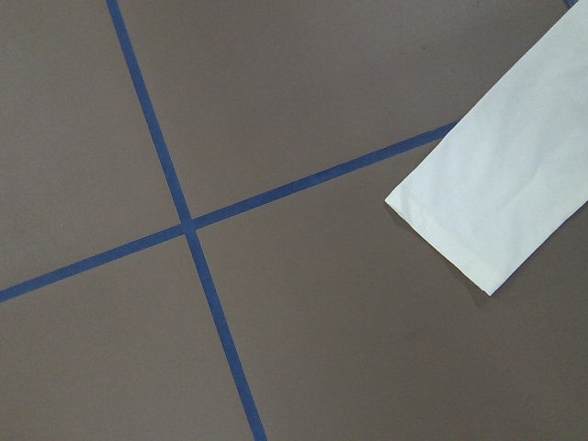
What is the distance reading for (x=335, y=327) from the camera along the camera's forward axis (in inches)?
14.32

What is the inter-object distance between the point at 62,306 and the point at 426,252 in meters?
0.32

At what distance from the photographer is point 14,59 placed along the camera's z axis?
0.40 meters

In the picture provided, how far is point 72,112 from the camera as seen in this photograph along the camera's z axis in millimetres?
393

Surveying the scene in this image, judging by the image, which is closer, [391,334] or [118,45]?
[391,334]

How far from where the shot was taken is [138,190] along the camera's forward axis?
0.38 metres

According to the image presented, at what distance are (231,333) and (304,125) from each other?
0.19 meters

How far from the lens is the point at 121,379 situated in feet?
1.20

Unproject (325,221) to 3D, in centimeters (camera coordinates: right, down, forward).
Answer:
(2.7, -0.1, 37.6)

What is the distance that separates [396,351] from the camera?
359 mm

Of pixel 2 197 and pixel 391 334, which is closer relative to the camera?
pixel 391 334

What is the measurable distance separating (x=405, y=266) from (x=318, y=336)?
0.10m

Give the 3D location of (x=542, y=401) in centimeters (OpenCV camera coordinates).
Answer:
(20.3, 14.6, 34.8)

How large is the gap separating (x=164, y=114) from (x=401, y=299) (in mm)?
268

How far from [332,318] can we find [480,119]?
21.8 cm

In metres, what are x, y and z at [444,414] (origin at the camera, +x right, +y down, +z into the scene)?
(0.122, 0.157, 0.349)

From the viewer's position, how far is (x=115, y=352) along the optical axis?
1.205 feet

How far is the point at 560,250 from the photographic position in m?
0.36

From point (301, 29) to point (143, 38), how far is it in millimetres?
148

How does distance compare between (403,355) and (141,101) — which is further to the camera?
(141,101)

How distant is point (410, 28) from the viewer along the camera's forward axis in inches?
15.48
